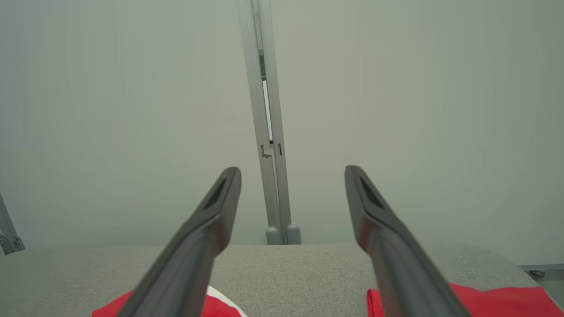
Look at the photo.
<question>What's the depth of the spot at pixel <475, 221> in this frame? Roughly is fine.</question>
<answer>It's 58 centimeters away.</answer>
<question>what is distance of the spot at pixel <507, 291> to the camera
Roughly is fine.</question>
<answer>Roughly 31 centimeters from the viewpoint.</answer>
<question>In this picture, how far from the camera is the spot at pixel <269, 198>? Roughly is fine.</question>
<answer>I'd estimate 60 centimeters.</answer>
